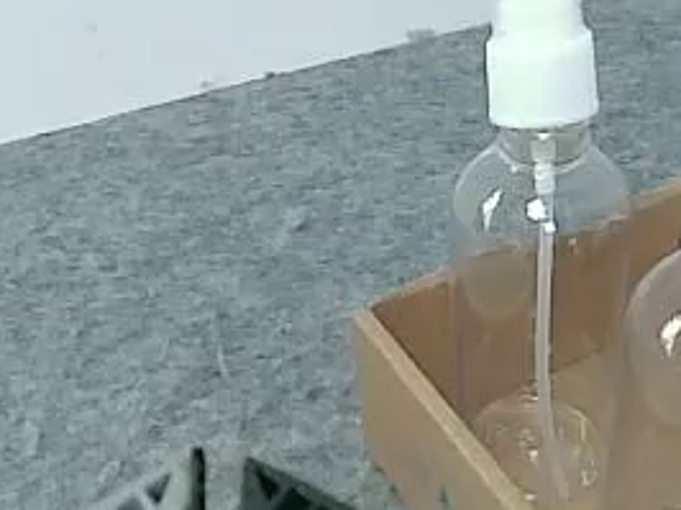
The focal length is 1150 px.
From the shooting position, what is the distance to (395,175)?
37.5 cm

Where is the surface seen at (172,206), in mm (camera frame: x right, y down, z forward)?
(-55, -16, 375)

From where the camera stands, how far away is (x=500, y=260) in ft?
0.819

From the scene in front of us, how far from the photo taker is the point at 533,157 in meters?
0.230

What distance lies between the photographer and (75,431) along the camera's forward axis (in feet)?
0.999

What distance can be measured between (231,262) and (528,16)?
0.512 feet

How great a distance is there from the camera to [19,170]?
15.84 inches

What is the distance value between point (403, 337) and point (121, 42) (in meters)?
0.214

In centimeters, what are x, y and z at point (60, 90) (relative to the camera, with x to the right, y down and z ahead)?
(-10.7, -6.2, 44.0)

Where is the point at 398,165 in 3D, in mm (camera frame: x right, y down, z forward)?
(19, -29, 379)

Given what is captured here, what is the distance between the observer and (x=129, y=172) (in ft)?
1.293

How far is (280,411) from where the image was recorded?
302mm

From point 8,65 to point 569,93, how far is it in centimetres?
27.3

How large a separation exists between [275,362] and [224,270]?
0.044 m

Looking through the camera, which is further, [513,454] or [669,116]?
[669,116]

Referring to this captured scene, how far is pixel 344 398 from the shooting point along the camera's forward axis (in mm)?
303

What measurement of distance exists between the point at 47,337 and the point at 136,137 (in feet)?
0.335

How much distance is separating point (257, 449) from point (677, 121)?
192 mm

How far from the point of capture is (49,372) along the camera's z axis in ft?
1.057
